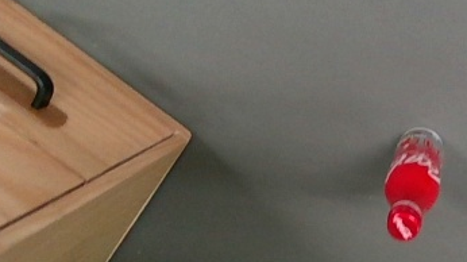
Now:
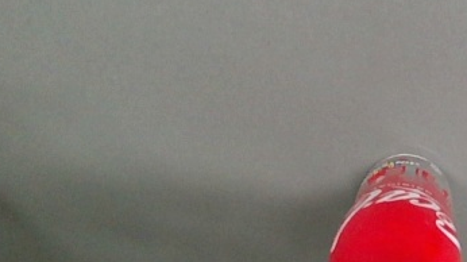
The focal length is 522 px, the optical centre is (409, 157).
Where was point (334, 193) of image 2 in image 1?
[382, 147]
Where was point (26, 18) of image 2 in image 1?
[226, 58]
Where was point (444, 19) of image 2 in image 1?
[439, 61]
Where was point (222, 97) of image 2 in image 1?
[324, 98]
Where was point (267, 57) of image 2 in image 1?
[348, 79]
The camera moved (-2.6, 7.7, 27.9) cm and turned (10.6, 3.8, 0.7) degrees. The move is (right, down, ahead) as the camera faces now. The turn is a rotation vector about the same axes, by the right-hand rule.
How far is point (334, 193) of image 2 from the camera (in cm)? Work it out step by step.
In image 1: (382, 147)
Lens distortion: small
Without the rotation = (382, 147) rotated by (-10.6, -3.8, -0.7) degrees = (347, 245)
Parallax in y = 245 - 193 = 52 px
Pixels from centre = 245 - 157 = 88 px
Depth = (focal length × move down - pixels from centre × move ahead) / parallax = (522 × 7.7 - 88 × 27.9) / 52 = (4019.4 - 2455.2) / 52 = 1564.2 / 52 = 30.1 cm
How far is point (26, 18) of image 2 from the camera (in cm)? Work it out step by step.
In image 1: (226, 58)
Lens distortion: too large to triangulate
Depth by eye ≈ 28.9 cm
